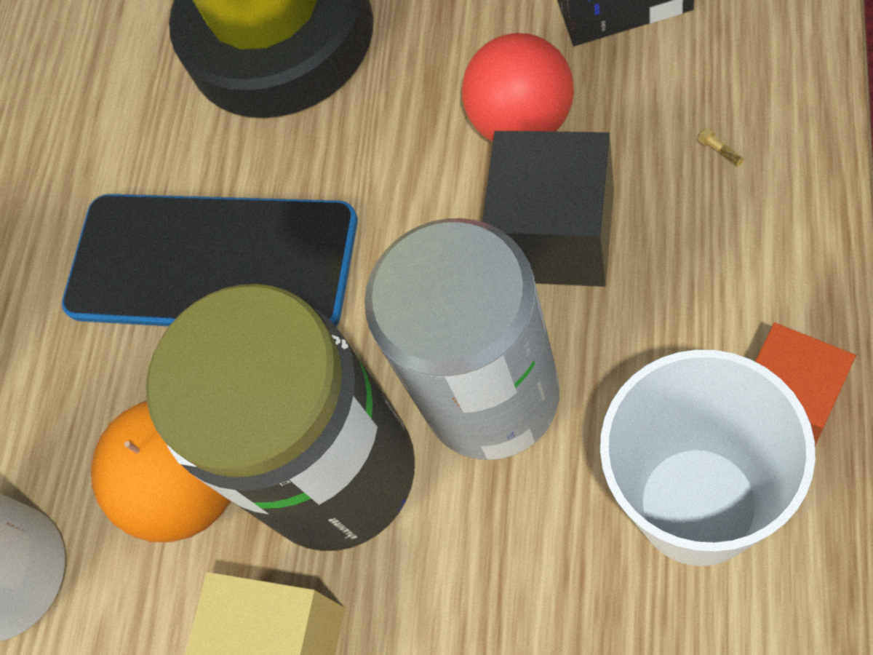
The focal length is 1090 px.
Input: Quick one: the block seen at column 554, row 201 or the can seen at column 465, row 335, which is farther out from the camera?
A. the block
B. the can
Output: A.
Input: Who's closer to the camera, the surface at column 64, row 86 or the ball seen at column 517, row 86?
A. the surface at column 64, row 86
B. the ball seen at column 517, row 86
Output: B.
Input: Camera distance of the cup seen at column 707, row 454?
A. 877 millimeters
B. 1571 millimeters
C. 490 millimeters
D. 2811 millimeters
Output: C.
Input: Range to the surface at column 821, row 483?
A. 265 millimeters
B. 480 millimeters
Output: B.
